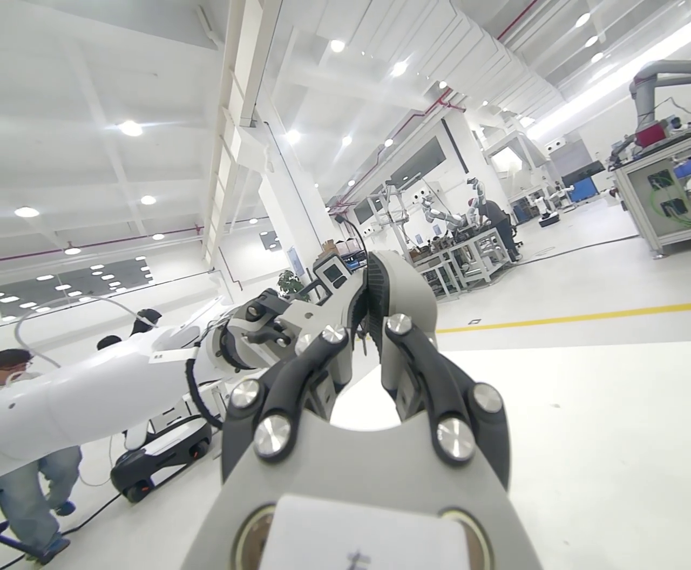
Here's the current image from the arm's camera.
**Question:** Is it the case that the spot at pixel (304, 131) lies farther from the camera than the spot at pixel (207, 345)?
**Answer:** yes

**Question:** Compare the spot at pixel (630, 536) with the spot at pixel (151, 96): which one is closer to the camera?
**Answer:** the spot at pixel (630, 536)

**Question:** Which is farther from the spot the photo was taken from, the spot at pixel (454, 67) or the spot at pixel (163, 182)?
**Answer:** the spot at pixel (163, 182)

